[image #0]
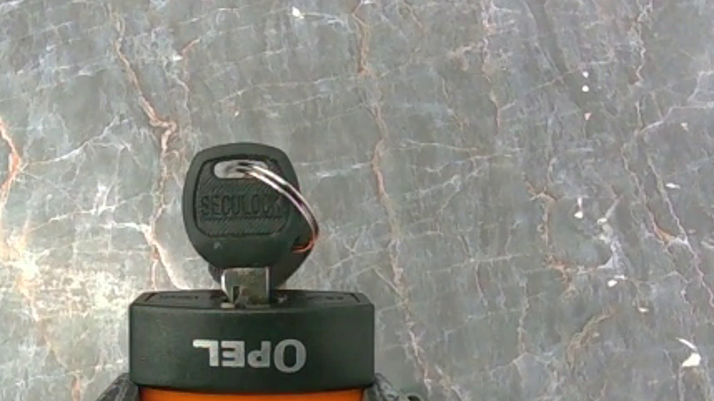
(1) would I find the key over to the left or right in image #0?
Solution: left
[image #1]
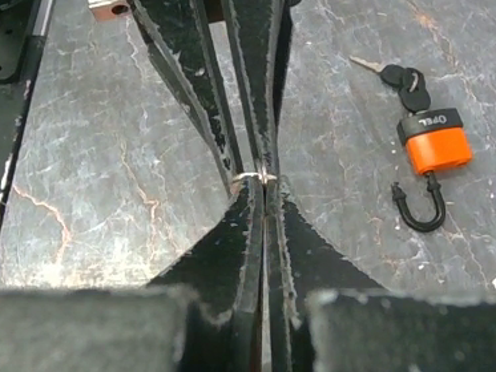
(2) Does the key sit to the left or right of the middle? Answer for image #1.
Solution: right
